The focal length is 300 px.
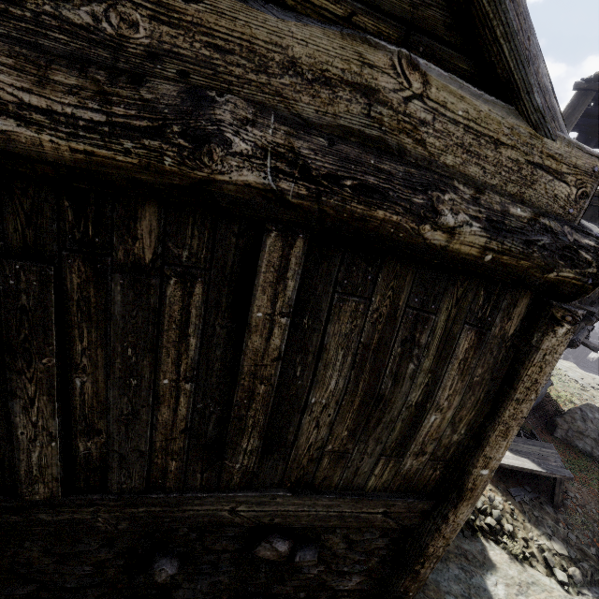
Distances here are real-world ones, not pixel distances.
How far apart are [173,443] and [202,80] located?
6.81ft

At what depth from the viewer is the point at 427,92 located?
144cm

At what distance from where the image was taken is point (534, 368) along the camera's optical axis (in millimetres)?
2160

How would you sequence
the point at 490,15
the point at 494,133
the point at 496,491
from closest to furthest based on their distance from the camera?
1. the point at 490,15
2. the point at 494,133
3. the point at 496,491

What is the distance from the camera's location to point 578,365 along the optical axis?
99.6 feet

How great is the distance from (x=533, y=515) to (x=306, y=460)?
283 inches

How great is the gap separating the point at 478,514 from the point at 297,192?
7721 millimetres

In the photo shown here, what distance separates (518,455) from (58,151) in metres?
9.62

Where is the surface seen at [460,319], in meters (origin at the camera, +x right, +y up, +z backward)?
(1.06, -0.13, -1.98)

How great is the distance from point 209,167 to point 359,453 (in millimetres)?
2220

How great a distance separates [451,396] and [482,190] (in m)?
1.44

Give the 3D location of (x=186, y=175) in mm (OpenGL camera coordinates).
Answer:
(-484, 533, -1286)

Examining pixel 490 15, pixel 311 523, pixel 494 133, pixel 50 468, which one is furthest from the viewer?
pixel 311 523

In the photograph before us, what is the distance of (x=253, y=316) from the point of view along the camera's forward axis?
64.5 inches

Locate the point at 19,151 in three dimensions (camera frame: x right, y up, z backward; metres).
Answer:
(-1.12, 0.59, -1.20)

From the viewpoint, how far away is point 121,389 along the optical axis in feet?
5.72

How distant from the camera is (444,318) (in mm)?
1958

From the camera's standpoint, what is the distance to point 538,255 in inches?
69.8

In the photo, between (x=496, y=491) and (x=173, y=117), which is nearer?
(x=173, y=117)

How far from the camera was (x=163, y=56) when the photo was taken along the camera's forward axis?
1215 mm

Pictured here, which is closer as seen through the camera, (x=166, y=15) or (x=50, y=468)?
(x=166, y=15)

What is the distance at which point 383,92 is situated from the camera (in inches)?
54.8
